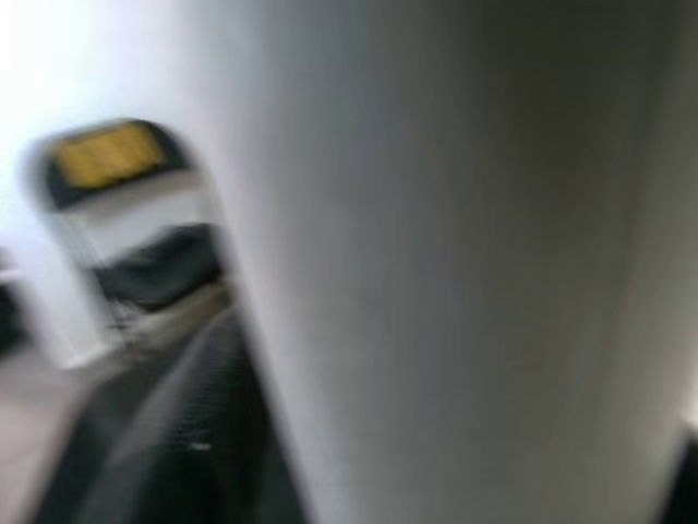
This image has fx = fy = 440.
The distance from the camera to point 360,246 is 8 cm.
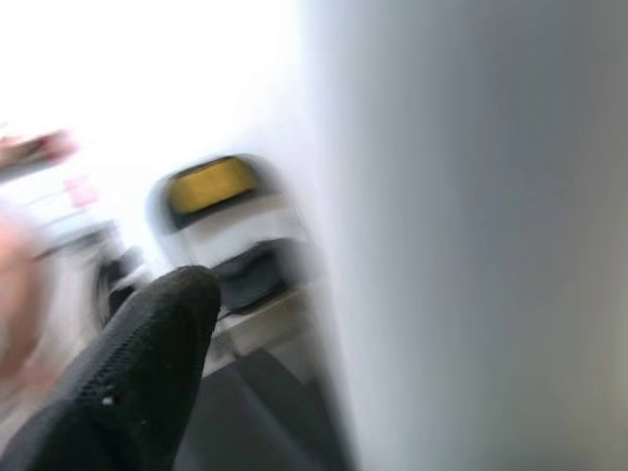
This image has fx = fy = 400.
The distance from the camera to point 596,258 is 8 cm.
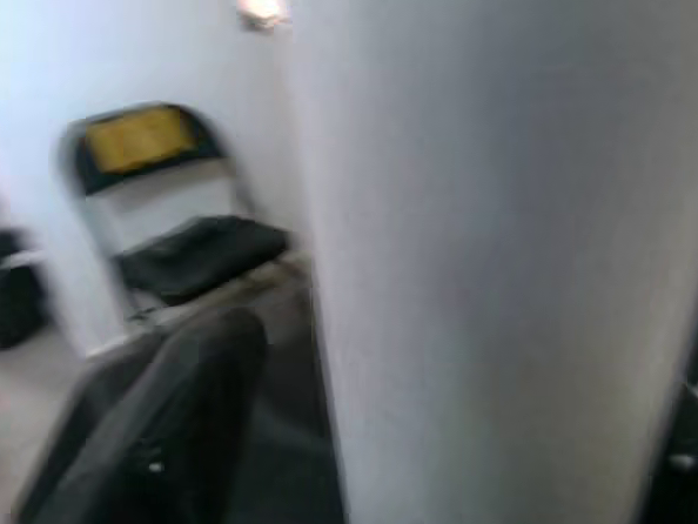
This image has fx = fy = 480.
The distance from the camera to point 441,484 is 6 cm.
